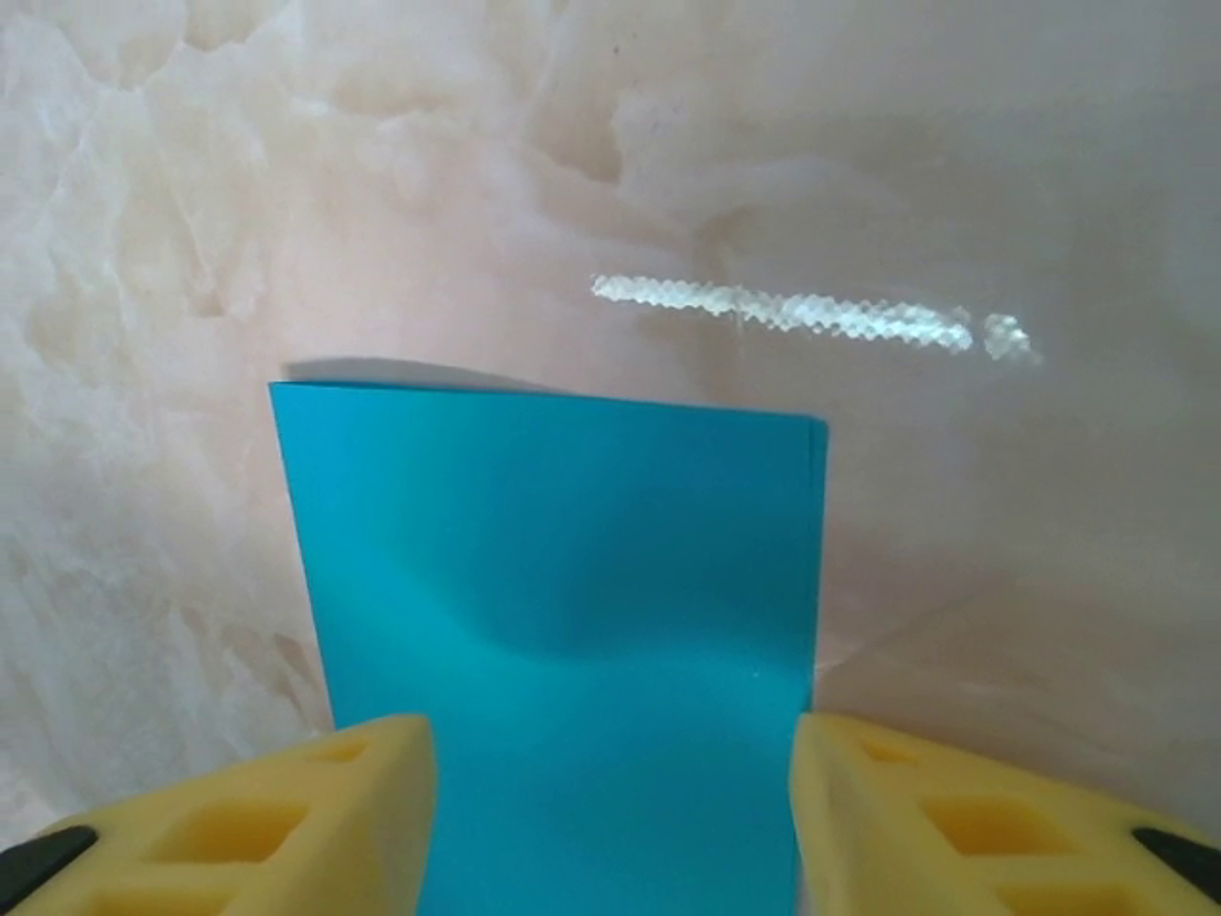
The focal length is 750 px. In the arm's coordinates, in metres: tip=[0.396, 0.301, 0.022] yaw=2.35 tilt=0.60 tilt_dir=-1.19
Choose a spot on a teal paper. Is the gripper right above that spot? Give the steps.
Teal paper: pixel (575, 581)
Going straight down, the gripper lands at: (666, 701)
Offset right in the image ≈ -0.015 m
Offset up in the image ≈ 0.015 m
Image right, in the arm's axes = (cos(yaw), sin(yaw)) = (cos(2.35), sin(2.35)) = (-0.703, 0.711)
Image up, in the arm's axes = (-sin(yaw), cos(yaw)) = (-0.711, -0.703)
Move = offset right × image right + offset up × image up = -0.015 × (-0.703, 0.711) + 0.015 × (-0.711, -0.703) = (0.000, -0.021) m
New position = tip + move = (0.396, 0.301) + (0.000, -0.021) = (0.396, 0.280) m
Distance to move = √(0.000² + (-0.021)²) = 0.021 m
Lined up (within 0.02 m)? 0.021 ≥ 0.02, so no
